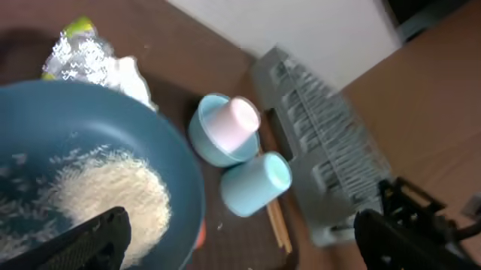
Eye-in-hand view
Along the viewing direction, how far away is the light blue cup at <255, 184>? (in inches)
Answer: 12.7 in
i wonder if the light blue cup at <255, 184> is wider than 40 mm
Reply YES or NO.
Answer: YES
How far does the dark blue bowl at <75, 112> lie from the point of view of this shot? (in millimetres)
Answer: 245 mm
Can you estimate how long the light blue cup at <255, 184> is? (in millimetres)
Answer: 108 mm
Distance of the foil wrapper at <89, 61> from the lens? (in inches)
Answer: 10.8 in
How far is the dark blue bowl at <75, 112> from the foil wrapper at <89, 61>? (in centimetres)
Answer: 6.8 cm
